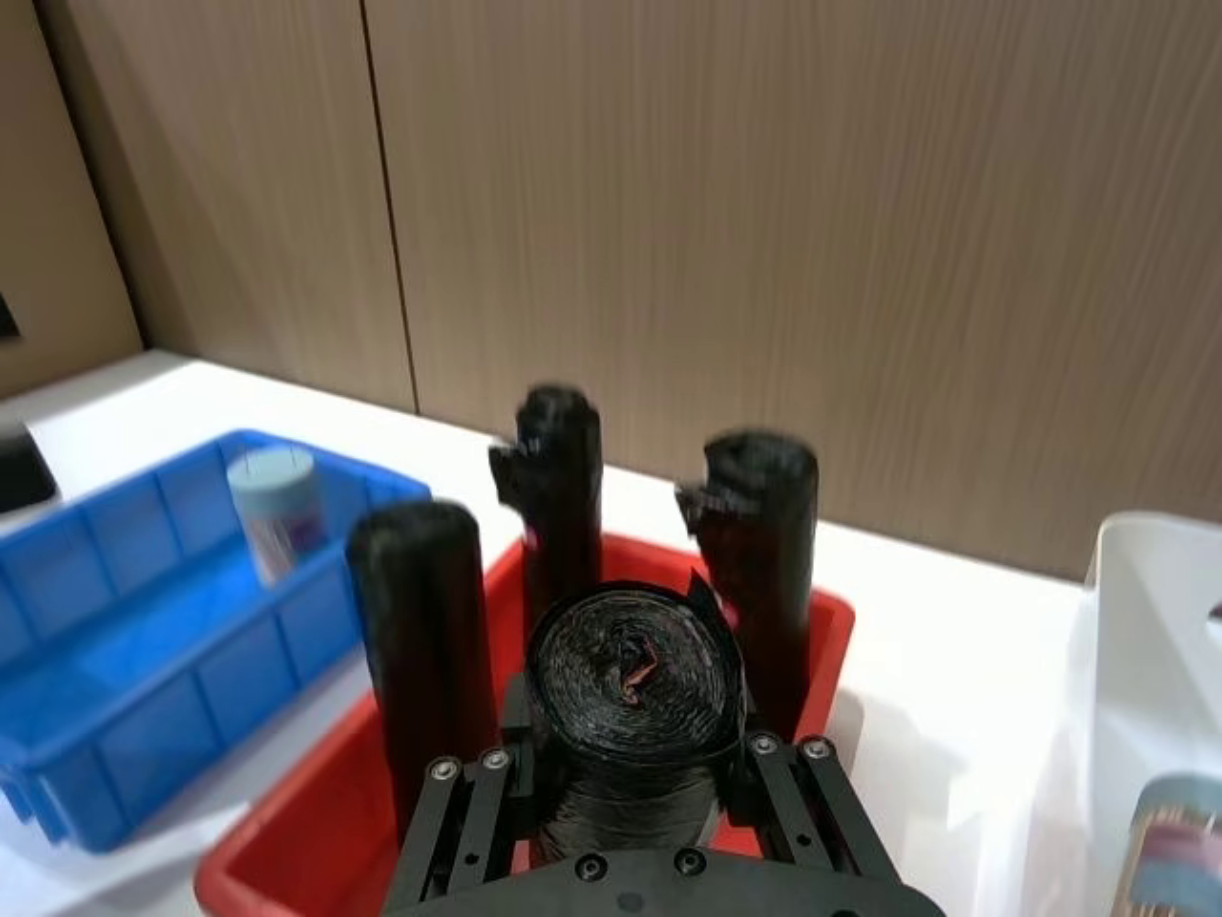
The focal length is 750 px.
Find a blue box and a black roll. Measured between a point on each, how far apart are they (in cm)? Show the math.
Blue box: at (121, 640), depth ≈ 43.9 cm
Black roll: at (413, 553), depth ≈ 24.5 cm
Gap across the image ≈ 23.6 cm
Depth gap = 43.9 - 24.5 = 19.4 cm
Total distance = sqrt(gap across the image^2 + depth gap^2) = sqrt(23.6^2 + 19.4^2) = 30.6 cm
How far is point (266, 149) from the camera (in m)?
0.649
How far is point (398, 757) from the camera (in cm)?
28.4
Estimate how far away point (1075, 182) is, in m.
0.396
